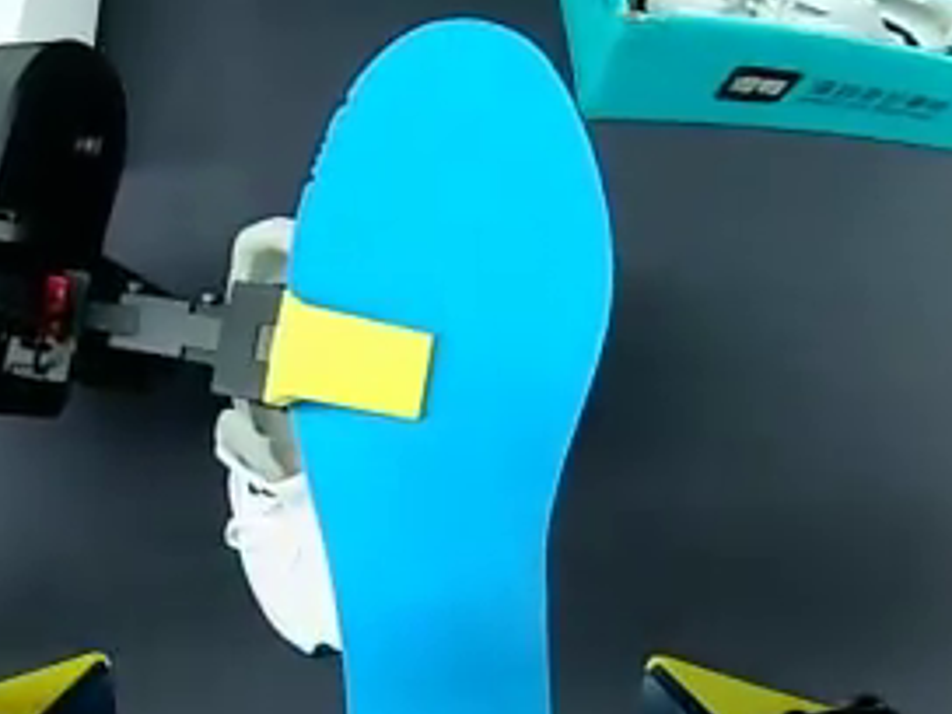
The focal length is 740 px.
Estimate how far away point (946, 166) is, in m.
0.51
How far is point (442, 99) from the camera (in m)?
0.20
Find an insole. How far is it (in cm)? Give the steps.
Position in the image: (453, 453)
Endpoints: (302, 451), (568, 451)
Apparent span = 568 - 302 = 266 px
True span ≈ 6.9 cm
Distance = focal length × true span / apparent span = 740 × 6.9 / 266 = 19.2 cm
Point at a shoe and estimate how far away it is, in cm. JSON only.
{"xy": [267, 540], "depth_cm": 45.0}
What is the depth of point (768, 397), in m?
0.51
